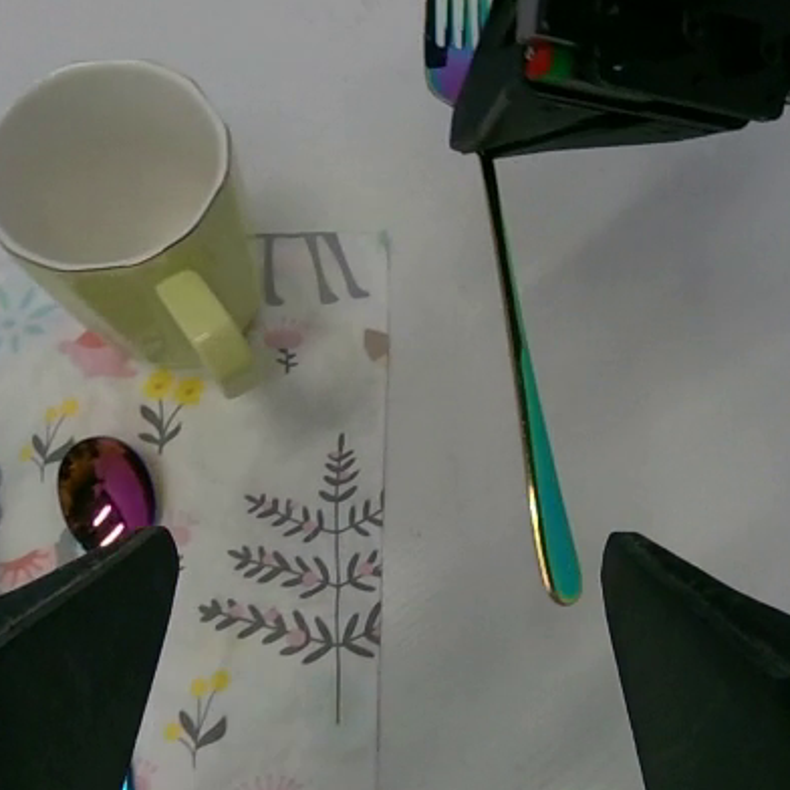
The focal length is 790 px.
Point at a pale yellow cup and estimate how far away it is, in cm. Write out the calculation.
Location: (113, 174)
Edges: (69, 305), (230, 144)
Span in the image = sqrt((230 - 69)^2 + (305 - 144)^2) = 228 px
Actual span: about 7.6 cm
Distance = focal length * actual span / span in the image = 790 * 7.6 / 228 = 26.3 cm
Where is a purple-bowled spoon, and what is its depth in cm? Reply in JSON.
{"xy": [103, 490], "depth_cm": 31.1}
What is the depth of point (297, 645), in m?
0.32
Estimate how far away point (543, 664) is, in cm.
31.5
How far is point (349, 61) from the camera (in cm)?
39.8
